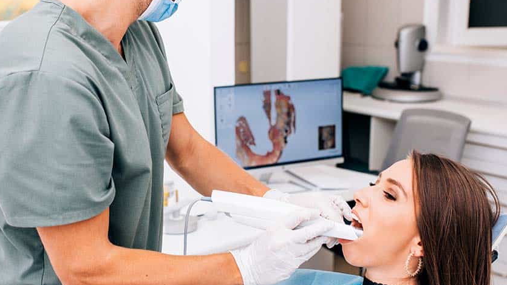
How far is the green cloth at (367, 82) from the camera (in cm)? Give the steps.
Endpoints: (341, 73), (387, 73)
Actual size: about 26.2 cm
Apparent size = 387 - 341 = 46 px
Focal length: about 660 px
Depth = focal length * actual size / apparent size = 660 * 26.2 / 46 = 375.9 cm
